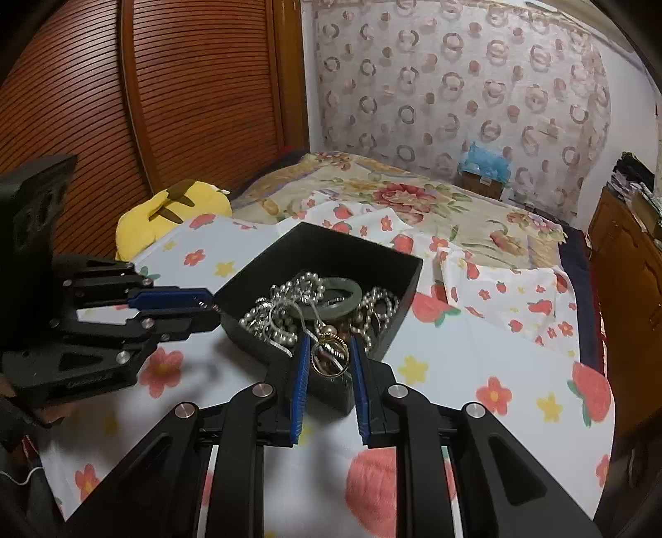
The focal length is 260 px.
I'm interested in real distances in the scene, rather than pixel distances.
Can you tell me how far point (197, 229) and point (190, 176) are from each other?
2.077ft

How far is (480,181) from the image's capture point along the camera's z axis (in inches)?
53.47

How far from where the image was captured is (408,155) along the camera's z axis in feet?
5.794

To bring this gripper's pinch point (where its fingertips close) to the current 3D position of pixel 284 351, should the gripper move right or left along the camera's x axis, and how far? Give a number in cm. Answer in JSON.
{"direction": "left", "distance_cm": 2.9}

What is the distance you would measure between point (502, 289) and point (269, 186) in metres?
0.923

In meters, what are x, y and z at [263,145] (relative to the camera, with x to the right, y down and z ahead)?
(-0.321, -0.647, 1.082)

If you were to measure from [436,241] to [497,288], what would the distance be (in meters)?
0.233

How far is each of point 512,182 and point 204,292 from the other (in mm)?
2009

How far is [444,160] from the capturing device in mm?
1633

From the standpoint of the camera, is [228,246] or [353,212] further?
[353,212]

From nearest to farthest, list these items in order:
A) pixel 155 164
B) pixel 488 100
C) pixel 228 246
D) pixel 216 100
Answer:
pixel 228 246 → pixel 155 164 → pixel 216 100 → pixel 488 100

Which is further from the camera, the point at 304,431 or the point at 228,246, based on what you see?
the point at 228,246

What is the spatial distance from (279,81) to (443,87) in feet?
3.766

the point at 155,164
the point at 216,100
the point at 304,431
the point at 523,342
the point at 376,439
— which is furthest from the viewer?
the point at 216,100

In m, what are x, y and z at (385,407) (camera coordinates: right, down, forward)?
(0.018, 0.042, 0.074)

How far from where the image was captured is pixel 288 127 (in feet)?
3.779

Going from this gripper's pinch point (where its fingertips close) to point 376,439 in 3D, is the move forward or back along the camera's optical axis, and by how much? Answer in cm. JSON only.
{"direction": "back", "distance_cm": 6.4}

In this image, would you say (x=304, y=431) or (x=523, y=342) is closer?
(x=304, y=431)

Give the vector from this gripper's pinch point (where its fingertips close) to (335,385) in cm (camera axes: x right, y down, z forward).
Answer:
(0.2, 2.2, 0.4)

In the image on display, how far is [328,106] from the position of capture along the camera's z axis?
1819 mm

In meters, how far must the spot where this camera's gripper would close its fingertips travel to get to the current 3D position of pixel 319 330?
0.067

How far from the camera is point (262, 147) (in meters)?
1.080

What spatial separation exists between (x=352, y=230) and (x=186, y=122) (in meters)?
0.741

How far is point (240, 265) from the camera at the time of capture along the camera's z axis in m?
0.299

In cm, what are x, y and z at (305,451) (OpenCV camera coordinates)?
(-1.7, 12.2, 15.0)

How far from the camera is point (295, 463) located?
14.3 cm

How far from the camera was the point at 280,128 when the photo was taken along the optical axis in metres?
1.117
